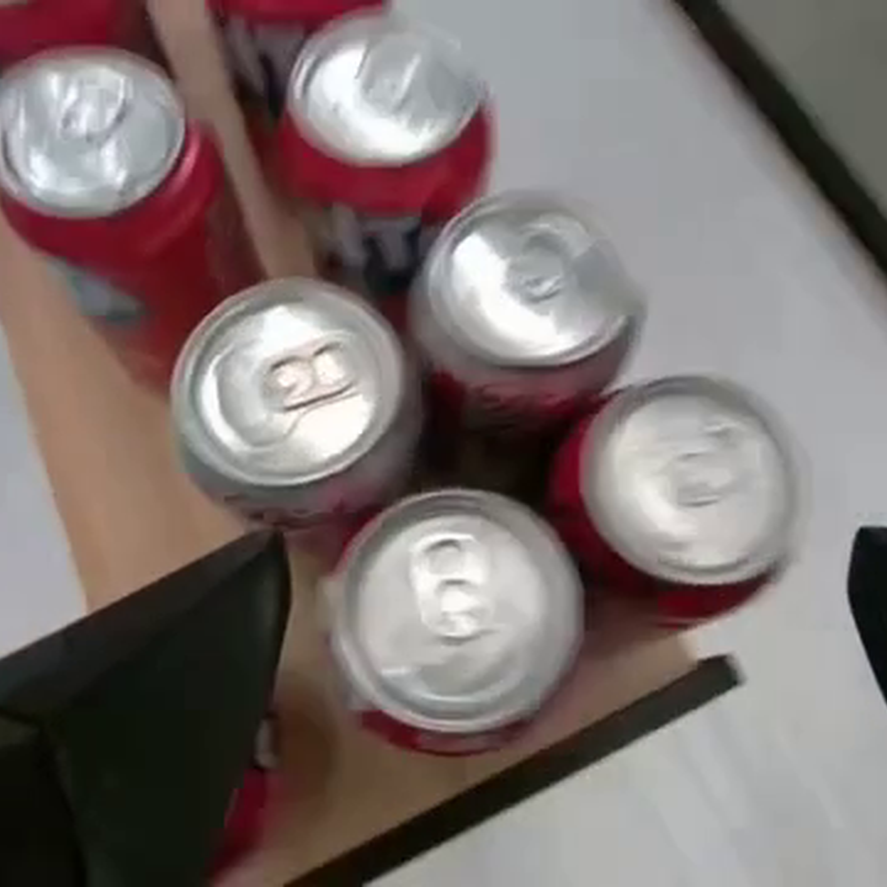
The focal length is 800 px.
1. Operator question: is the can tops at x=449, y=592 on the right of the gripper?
nope
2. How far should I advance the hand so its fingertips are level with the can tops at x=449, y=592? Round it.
6 cm in the pointing direction.
